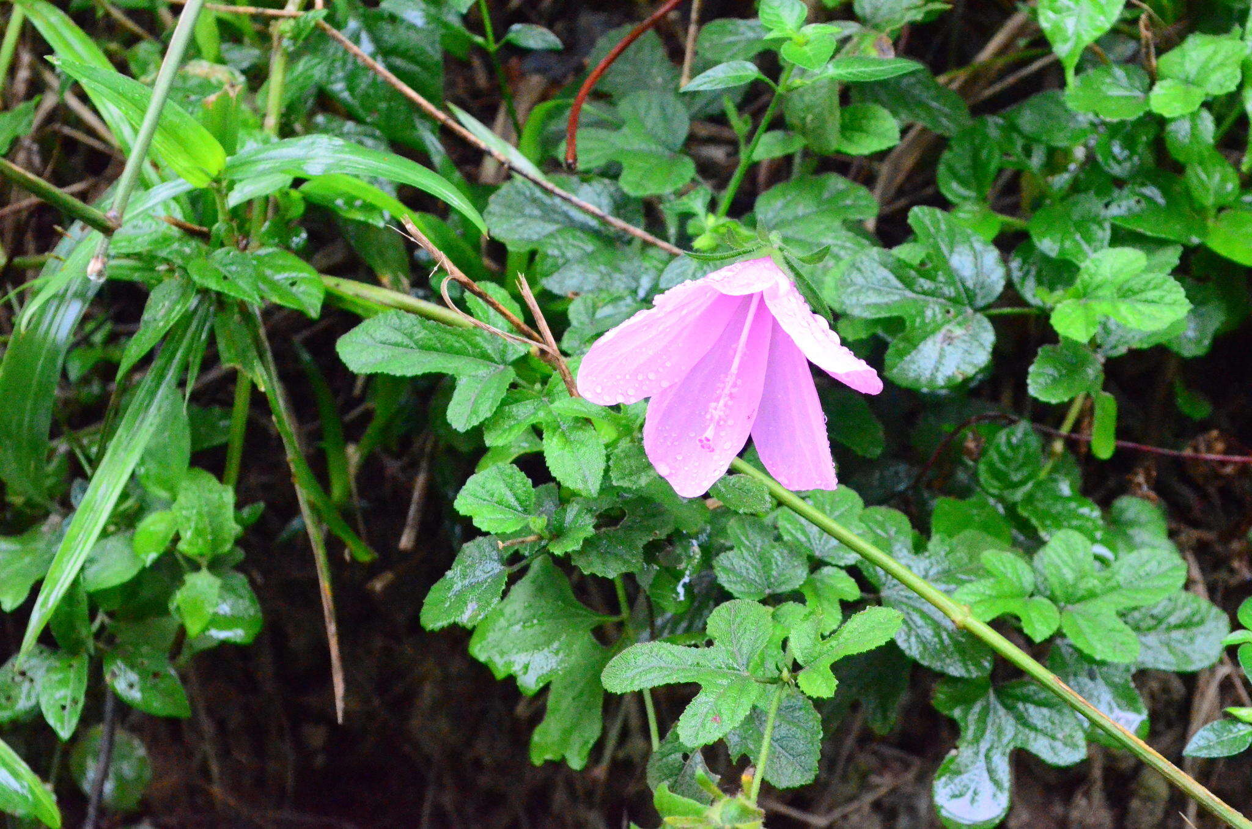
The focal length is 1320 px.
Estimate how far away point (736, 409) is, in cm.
34.9
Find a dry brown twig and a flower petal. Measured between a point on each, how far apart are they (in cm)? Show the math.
Dry brown twig: at (512, 318), depth ≈ 37.0 cm
Flower petal: at (711, 406), depth ≈ 35.0 cm
Difference across the image ≈ 6.0 cm
Depth difference = 37.0 - 35.0 = 2.0 cm
Total distance = √(difference across the image² + depth difference²) = √(6.0² + 2.0²) = 6.3 cm
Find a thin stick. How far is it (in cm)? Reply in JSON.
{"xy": [487, 148], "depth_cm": 42.6}
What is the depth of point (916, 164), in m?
0.519
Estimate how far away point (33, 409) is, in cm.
42.5
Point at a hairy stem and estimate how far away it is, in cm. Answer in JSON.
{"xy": [751, 148], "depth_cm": 40.2}
